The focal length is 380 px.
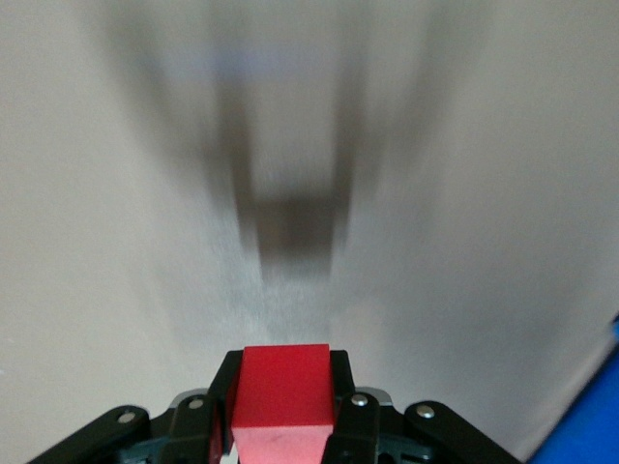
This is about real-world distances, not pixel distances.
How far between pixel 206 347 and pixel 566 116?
22.8 cm

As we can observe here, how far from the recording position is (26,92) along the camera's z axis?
0.144 meters

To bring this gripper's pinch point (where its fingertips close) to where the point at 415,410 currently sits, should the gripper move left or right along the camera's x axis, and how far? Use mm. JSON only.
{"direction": "right", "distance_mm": 41}

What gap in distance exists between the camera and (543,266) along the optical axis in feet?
0.707

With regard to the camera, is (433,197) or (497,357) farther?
(497,357)

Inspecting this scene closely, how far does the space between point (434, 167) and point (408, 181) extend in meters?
0.013

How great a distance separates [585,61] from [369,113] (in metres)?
0.090

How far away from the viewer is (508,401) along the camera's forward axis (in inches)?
11.62

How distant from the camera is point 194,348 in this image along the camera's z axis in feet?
0.766

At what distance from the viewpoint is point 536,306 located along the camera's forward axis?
234 mm

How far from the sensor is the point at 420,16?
0.457ft

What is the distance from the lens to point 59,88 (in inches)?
5.68

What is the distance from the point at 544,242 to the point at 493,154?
0.068m

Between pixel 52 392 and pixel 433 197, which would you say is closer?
pixel 433 197

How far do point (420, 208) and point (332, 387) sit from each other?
0.099 meters

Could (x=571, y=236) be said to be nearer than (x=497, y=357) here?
Yes

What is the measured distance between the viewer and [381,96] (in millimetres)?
155

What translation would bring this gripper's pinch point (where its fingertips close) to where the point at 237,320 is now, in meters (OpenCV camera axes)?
(-0.033, -0.008, 0.059)

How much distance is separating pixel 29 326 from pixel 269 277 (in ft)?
0.468

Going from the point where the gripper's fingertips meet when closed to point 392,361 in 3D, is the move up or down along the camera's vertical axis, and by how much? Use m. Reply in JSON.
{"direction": "down", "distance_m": 0.027}

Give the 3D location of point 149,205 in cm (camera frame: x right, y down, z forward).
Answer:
(-7.6, -1.3, 17.5)

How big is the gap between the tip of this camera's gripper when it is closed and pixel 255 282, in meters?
0.058

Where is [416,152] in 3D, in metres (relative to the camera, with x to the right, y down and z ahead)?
(0.047, -0.037, 0.170)

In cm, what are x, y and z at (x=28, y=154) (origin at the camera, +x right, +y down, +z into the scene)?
(-12.1, -3.4, 15.8)

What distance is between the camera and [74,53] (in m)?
0.138

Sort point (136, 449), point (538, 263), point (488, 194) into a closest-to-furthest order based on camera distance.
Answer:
point (136, 449) < point (488, 194) < point (538, 263)

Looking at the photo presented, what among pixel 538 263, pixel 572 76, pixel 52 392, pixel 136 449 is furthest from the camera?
pixel 52 392
